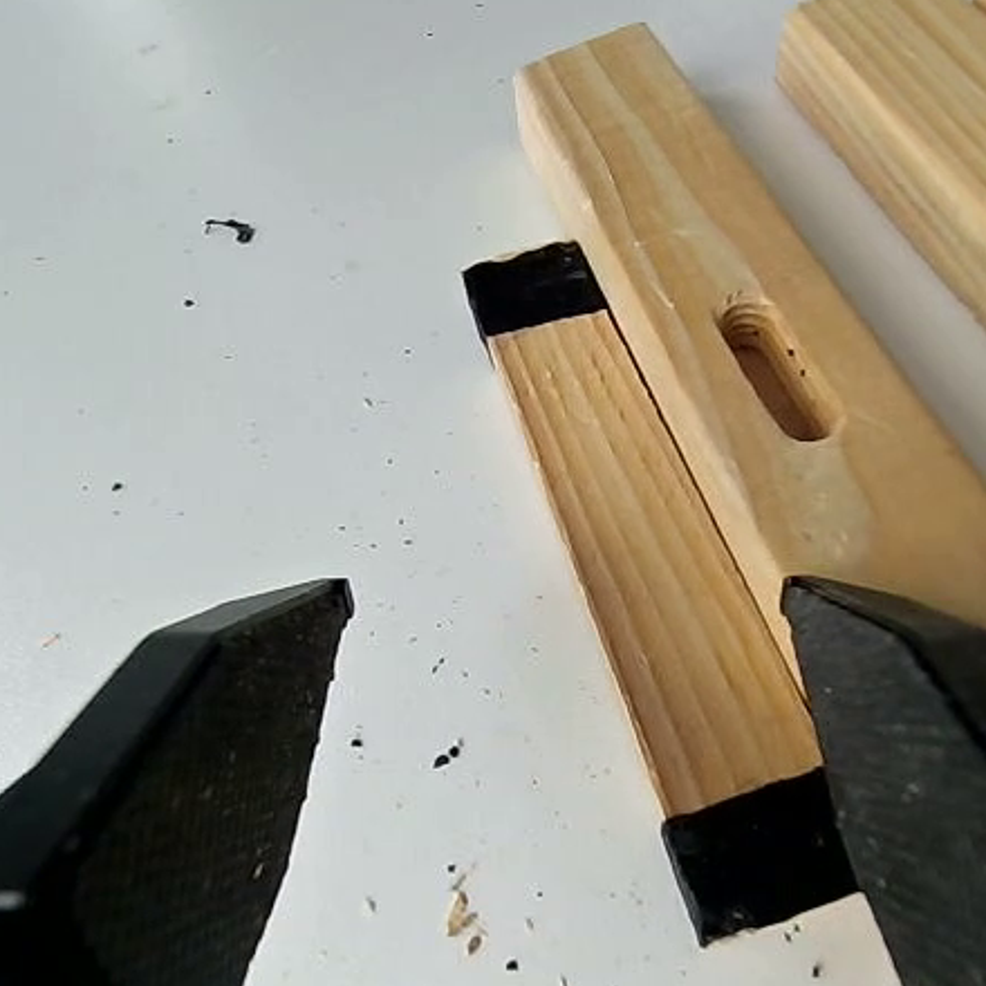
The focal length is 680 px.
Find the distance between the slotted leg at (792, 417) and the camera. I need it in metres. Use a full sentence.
The camera sees the slotted leg at (792, 417) at a depth of 0.120 metres.
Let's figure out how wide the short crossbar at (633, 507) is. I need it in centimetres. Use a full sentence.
To fit around the short crossbar at (633, 507), the fingers should spread 2.6 centimetres.
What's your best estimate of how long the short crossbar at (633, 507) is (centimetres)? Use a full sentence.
In the real world, the longest dimension of the short crossbar at (633, 507) is about 13.5 centimetres.
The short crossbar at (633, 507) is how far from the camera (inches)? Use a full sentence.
The camera is separated from the short crossbar at (633, 507) by 4.9 inches.
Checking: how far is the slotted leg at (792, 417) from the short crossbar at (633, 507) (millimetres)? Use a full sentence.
Taking depth into account, the slotted leg at (792, 417) and the short crossbar at (633, 507) are 32 millimetres apart.
